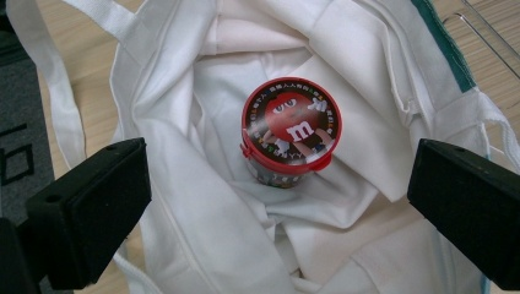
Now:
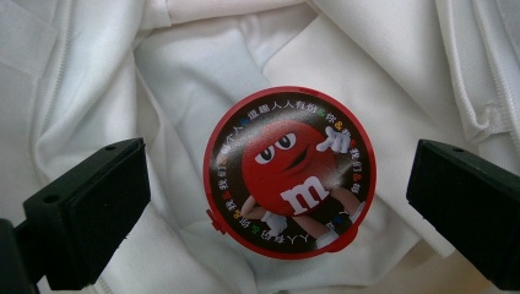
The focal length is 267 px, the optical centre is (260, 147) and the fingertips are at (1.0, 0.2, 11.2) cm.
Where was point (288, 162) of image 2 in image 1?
[291, 113]
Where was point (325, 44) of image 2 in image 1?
[317, 73]
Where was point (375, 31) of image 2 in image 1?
[348, 62]
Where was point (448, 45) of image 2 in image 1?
[389, 69]
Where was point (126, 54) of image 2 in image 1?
[191, 64]
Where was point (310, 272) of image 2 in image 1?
[302, 206]
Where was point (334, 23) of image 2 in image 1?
[322, 59]
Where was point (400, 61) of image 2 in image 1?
[363, 81]
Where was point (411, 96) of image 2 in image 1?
[372, 105]
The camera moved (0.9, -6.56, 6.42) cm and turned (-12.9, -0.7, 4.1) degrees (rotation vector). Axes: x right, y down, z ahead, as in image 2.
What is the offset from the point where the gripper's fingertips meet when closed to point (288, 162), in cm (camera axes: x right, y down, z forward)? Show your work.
Same point in image 1: (291, 113)
Lens distortion: small
With the camera's turn undone = (291, 113) rotated by (12.9, 0.7, -4.1) degrees = (291, 46)
Shift in y = 46 − 162 = -116 px
Pixels from centre = 46 − 147 = -101 px
Depth = (focal length × move down − pixels from centre × move ahead) ÷ shift = (267 × (-6.56) − (-101) × 6.42) ÷ (-116) = (-1751.52 − (-648.42)) ÷ (-116) = -1103.1 ÷ (-116) = 9.5 cm
Right of the camera = (x − centre x) × depth ÷ focal length = (288 − 260) × 9.5 ÷ 267 = 1.0 cm
Down from the camera = (y − centre y) × depth ÷ focal length = (162 − 147) × 9.5 ÷ 267 = 0.5 cm
From the fingertips = (right, down, depth) − fingertips = (1.0, 0.5, 9.5) − (1.0, 0.2, 11.2) = (0.0, 0.3, -1.7) cm
If I closed now, would that point be between the fingertips? yes
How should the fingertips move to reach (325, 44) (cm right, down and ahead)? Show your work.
Same point in image 1: (317, 73)
Lens distortion: small
With the camera's turn undone = (317, 73) rotated by (12.9, 0.7, -4.1) degrees = (318, -2)
Shift in y = -2 − 44 = -46 px
Pixels from centre = -2 − 147 = -149 px
Depth = (focal length × move down − pixels from centre × move ahead) ÷ shift = (267 × (-6.56) − (-149) × 6.42) ÷ (-46) = (-1751.52 − (-956.58)) ÷ (-46) = -794.94 ÷ (-46) = 17.3 cm
Right of the camera = (x − centre x) × depth ÷ focal length = (325 − 260) × 17.3 ÷ 267 = 4.2 cm
Down from the camera = (y − centre y) × depth ÷ focal length = (44 − 147) × 17.3 ÷ 267 = -6.7 cm
From the fingertips = (right, down, depth) − fingertips = (4.2, -6.7, 17.3) − (1.0, 0.2, 11.2) = (3.2, -6.9, 6.1) cm
If I closed now, would that point be between the fingertips? no
